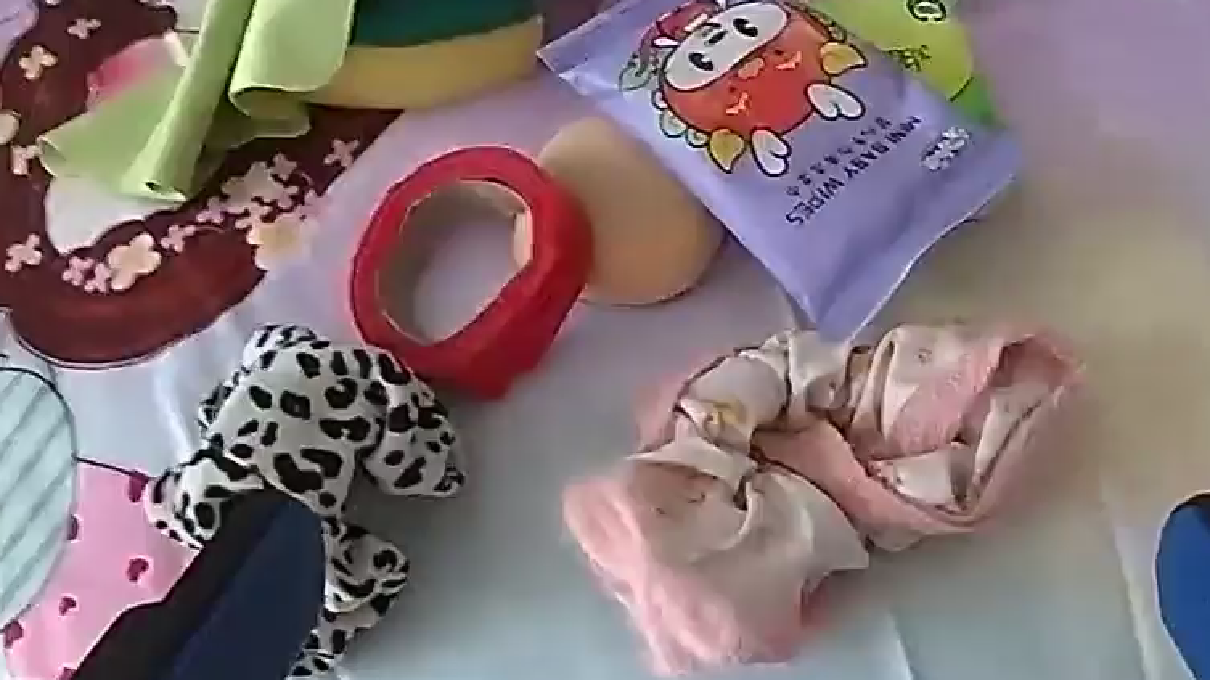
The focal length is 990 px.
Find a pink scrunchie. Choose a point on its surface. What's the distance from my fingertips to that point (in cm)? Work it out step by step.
Where the fingertips would meet: at (733, 477), depth ≈ 13.1 cm
Pink scrunchie: at (797, 450), depth ≈ 18.3 cm
Ahead = object depth - fingertip depth = 18.3 - 13.1 = 5.2 cm
Right of the fingertips ≈ 1.2 cm
Down from the fingertips ≈ 0.9 cm
Total distance = sqrt(ahead^2 + right^2 + down^2) = sqrt(5.2^2 + 1.2^2 + 0.9^2) = 5.4 cm
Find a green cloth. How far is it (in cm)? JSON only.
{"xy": [278, 8], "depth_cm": 22.8}
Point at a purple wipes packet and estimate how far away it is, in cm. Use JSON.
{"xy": [797, 132], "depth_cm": 21.5}
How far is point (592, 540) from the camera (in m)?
0.164
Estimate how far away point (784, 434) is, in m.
0.186
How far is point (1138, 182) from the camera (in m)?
0.249
